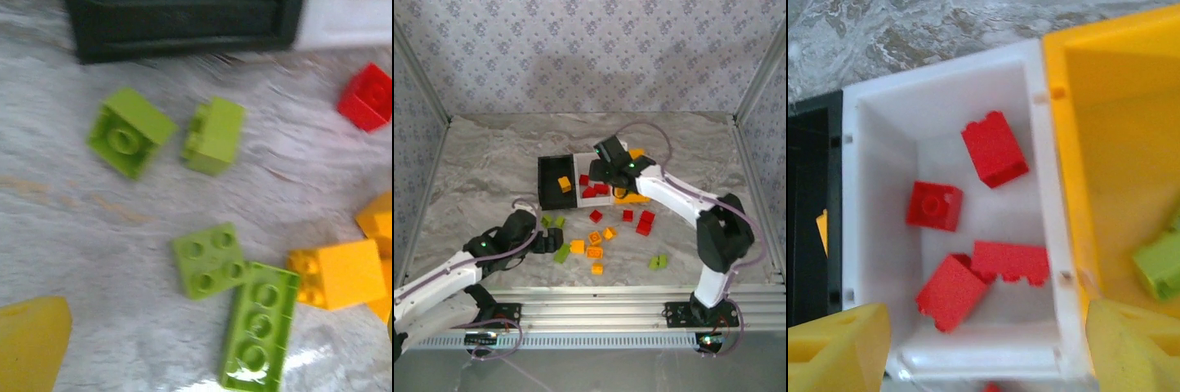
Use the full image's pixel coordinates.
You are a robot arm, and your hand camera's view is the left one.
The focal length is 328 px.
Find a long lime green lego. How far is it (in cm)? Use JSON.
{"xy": [258, 325], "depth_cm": 17.5}
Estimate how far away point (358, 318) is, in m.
0.204
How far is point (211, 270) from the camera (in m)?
0.161
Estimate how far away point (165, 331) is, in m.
0.168
